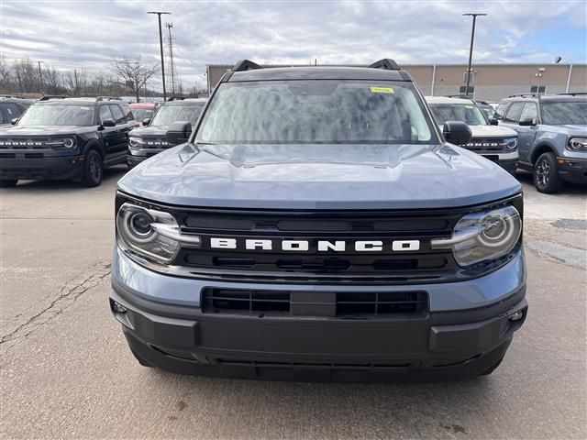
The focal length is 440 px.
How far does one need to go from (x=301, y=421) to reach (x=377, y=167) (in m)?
1.41

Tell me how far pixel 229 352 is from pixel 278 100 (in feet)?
6.83

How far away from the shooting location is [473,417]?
7.77ft

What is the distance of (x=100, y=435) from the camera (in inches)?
87.9

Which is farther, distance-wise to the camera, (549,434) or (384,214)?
(549,434)

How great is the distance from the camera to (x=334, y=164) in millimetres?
2291

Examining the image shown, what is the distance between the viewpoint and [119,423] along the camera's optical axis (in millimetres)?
2322

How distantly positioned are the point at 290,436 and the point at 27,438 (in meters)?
1.33

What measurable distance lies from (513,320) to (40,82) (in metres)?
72.4

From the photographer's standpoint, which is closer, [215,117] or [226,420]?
[226,420]

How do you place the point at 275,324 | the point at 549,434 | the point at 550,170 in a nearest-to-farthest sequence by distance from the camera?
the point at 275,324
the point at 549,434
the point at 550,170

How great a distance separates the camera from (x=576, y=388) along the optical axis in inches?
104

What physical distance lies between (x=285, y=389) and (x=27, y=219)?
6.04m

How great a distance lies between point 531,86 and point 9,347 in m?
68.4

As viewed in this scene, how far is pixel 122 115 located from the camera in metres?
11.6

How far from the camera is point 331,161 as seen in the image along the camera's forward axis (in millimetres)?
2355

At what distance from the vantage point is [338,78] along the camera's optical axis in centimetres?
353

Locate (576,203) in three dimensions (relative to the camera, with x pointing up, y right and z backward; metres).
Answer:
(0.30, 5.30, -8.19)

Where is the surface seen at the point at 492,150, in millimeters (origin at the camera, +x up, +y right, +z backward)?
(1385, 3973, -8750)

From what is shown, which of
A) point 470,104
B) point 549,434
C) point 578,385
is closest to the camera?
point 549,434

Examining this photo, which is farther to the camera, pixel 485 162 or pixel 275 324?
pixel 485 162

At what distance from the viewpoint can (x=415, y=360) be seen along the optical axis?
1885mm

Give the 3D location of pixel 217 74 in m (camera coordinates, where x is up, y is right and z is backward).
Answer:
(17.79, -9.26, -53.53)
